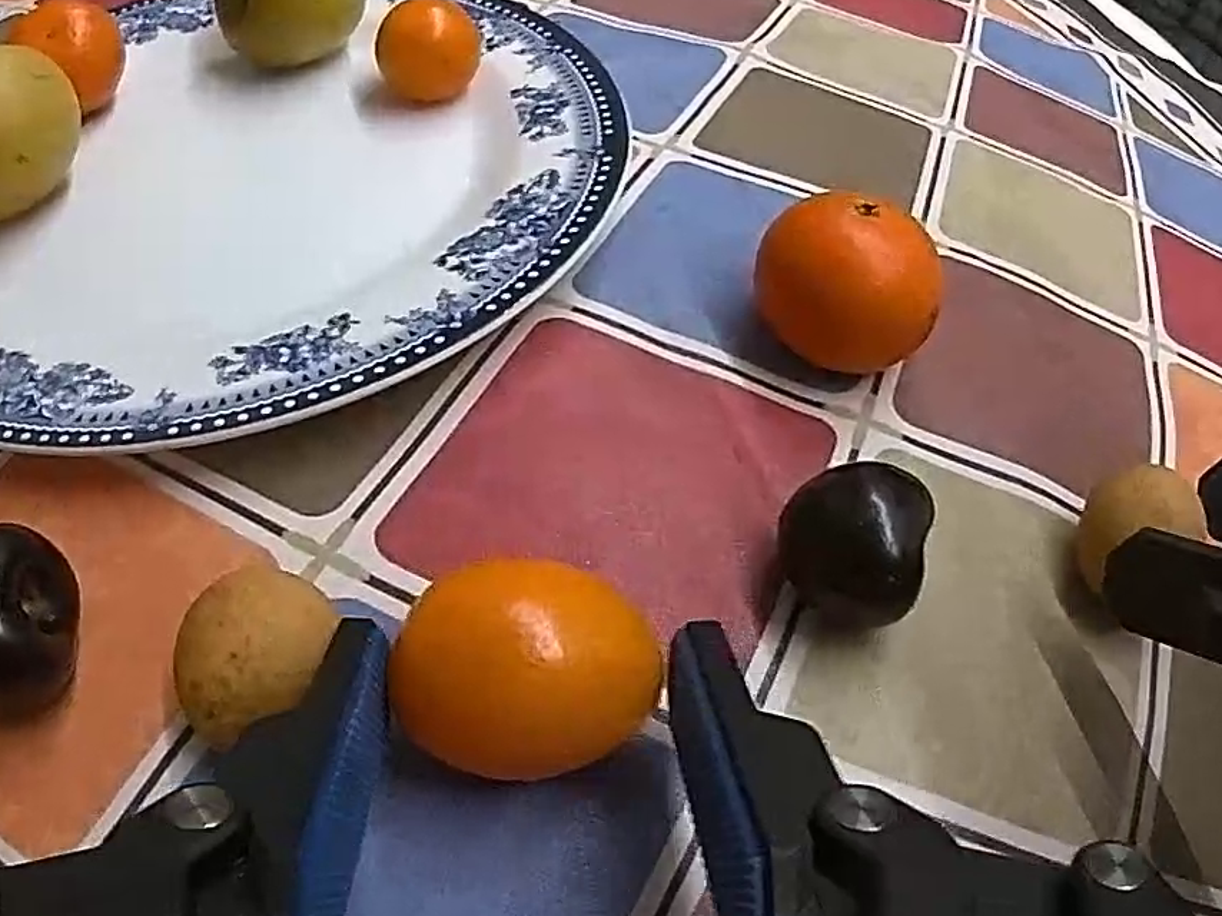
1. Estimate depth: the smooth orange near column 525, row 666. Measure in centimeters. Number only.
10.8
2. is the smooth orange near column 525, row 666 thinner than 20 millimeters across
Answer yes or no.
No.
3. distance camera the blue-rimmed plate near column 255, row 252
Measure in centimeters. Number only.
19.5
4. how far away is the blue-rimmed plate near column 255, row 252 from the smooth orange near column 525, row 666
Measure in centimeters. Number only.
12.8
